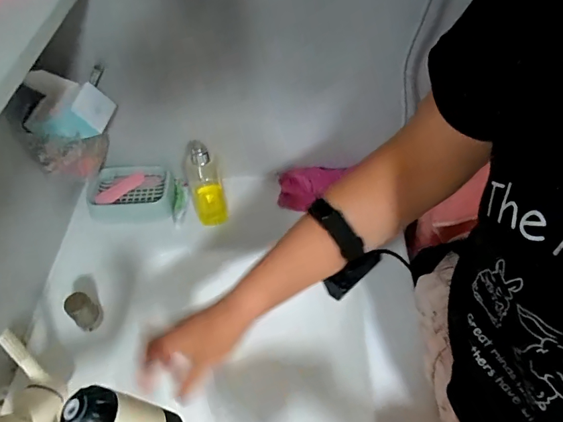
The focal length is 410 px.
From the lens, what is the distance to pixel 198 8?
518 mm

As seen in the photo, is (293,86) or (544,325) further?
(293,86)

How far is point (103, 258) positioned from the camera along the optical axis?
60.4cm

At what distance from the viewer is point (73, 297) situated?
0.500 m

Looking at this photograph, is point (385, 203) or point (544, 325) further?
point (385, 203)

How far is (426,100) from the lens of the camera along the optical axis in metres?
0.372

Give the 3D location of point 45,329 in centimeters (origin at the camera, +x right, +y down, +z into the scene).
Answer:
(-30.5, 15.3, 53.2)

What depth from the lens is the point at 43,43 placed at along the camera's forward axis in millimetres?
342

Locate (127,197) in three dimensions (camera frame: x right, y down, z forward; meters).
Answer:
(-0.246, -0.022, 0.654)

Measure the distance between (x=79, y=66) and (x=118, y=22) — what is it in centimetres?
9.2

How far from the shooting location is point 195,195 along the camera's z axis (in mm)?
651

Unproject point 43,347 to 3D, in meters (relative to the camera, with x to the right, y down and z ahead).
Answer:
(-0.296, 0.170, 0.509)

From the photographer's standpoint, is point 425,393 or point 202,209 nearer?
point 425,393

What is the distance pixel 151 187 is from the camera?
0.667 meters

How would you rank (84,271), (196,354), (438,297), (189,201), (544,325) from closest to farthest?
1. (544,325)
2. (196,354)
3. (438,297)
4. (84,271)
5. (189,201)

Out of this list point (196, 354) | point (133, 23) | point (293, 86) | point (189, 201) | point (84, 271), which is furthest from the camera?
point (293, 86)

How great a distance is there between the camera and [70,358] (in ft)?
1.666

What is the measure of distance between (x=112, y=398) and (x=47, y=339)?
0.342 meters

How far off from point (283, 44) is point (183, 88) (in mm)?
173

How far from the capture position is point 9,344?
15.73 inches

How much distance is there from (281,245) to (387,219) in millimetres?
108

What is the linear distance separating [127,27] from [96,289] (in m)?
0.349

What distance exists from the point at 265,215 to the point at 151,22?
0.314 meters
